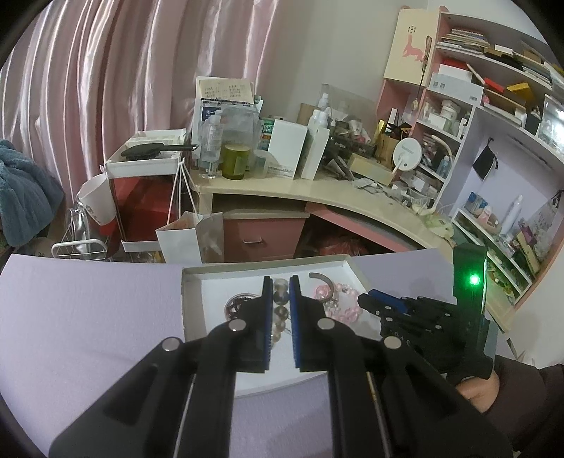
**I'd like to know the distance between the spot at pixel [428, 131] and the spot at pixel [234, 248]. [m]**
Close to 1.058 m.

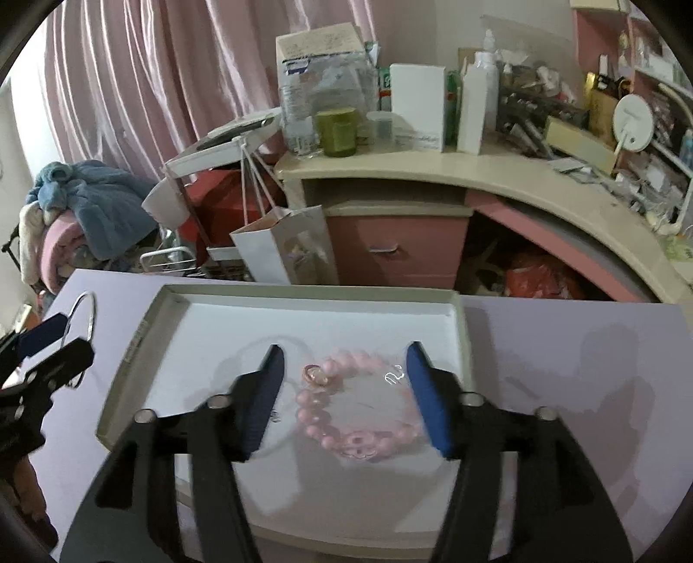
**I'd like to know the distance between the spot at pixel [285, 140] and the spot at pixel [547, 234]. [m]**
Close to 0.550 m.

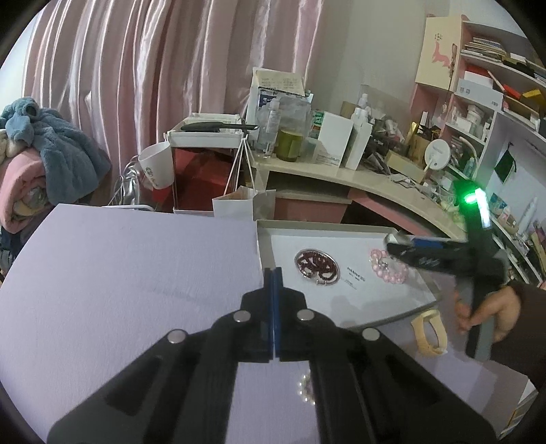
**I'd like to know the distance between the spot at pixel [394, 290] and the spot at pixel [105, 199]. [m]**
Close to 1.243 m.

